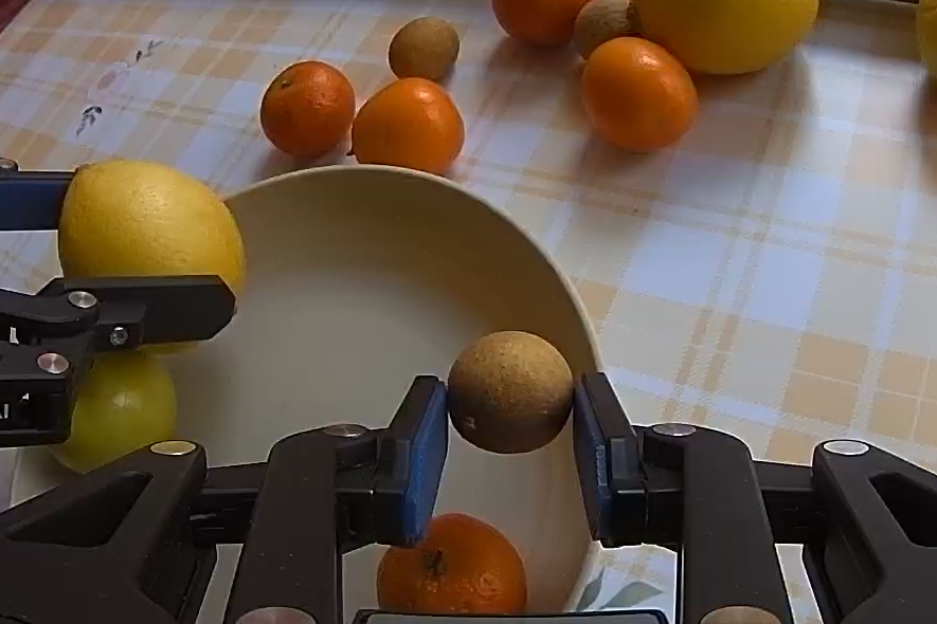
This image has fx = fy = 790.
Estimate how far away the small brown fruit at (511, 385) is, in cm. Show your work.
Real size ≈ 2.3 cm
Endpoints: (490, 452), (529, 333)
Size in the image = sqrt((529 - 490)^2 + (452 - 333)^2) = 125 px
Distance from the camera = focal length * real size / size in the image = 790 * 2.3 / 125 = 14.5 cm
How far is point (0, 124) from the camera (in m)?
0.416
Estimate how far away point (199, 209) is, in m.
0.219
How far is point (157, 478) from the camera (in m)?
0.082
